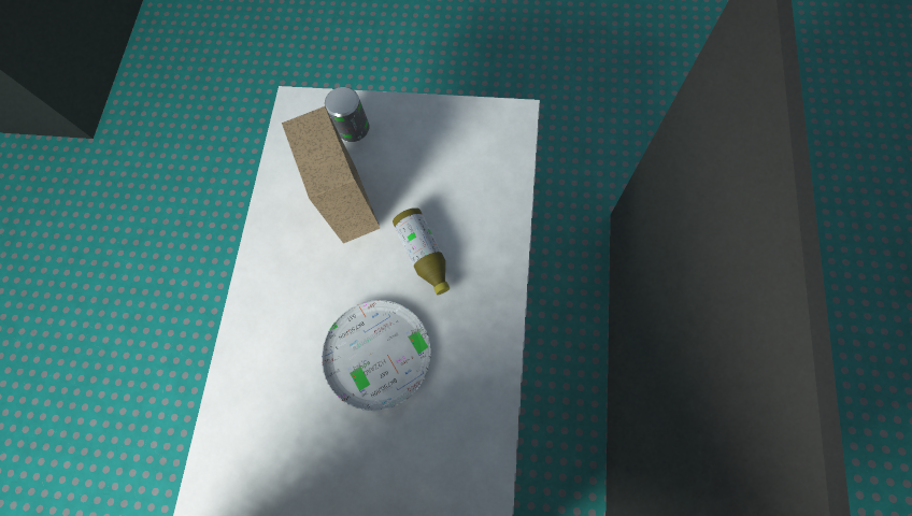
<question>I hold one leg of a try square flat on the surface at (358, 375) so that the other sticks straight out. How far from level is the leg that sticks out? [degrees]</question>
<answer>Approx. 90 deg.</answer>
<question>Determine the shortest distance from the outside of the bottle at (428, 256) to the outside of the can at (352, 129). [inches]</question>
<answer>Approx. 9 in.</answer>
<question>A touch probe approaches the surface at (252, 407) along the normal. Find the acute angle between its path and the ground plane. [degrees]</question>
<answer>Approx. 90 deg.</answer>
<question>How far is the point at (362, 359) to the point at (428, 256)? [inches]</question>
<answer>Approx. 10 in.</answer>
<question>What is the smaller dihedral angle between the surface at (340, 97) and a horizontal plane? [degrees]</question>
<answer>Approx. 0 deg.</answer>
